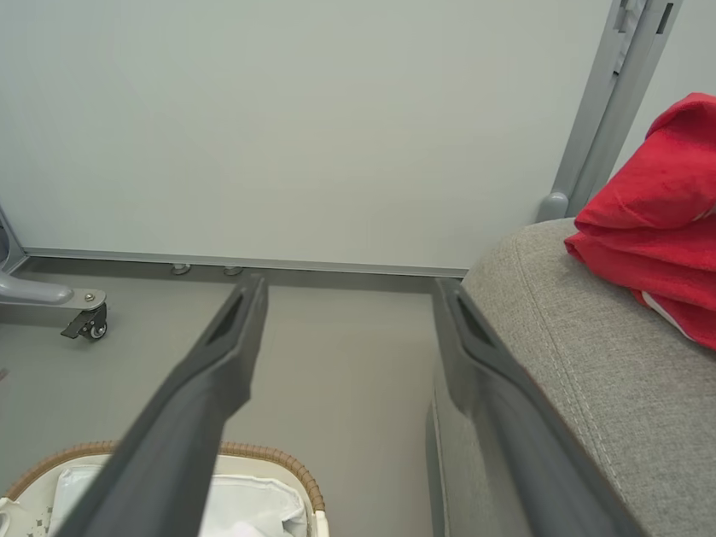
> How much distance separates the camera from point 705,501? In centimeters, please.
19.6 cm
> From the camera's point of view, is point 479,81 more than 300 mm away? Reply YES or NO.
YES
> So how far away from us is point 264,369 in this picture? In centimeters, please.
65.5 cm
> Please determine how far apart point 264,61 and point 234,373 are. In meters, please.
0.559 m
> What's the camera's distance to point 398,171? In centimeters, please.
63.7 cm
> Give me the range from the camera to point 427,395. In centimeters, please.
62.8 cm
